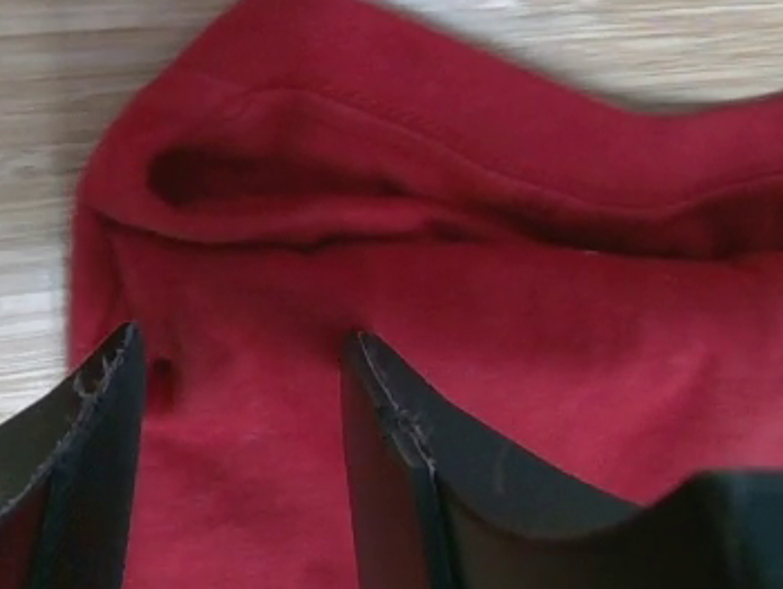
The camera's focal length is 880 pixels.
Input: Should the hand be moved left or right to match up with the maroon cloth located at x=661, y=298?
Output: right
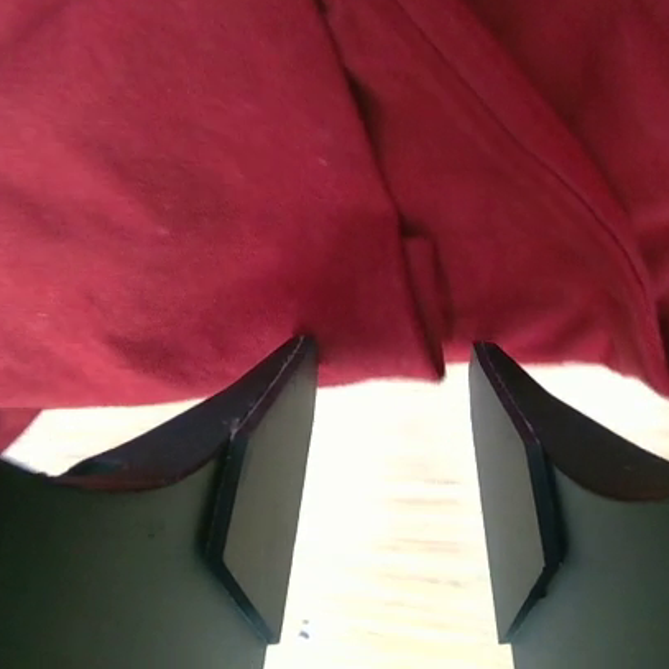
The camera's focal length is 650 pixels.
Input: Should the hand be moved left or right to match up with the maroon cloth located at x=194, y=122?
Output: left
